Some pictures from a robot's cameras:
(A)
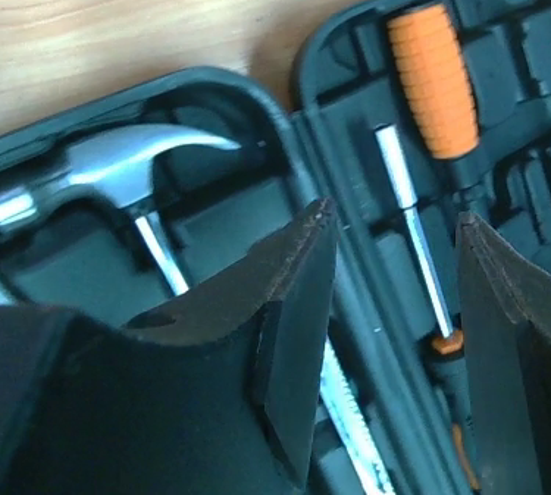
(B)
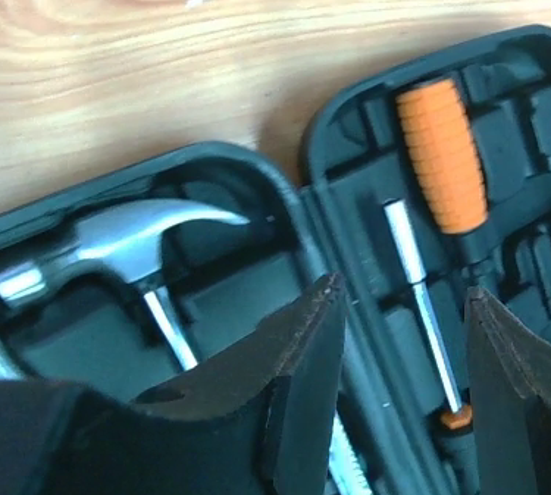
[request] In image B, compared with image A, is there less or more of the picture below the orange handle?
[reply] less
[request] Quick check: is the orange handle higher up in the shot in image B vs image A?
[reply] no
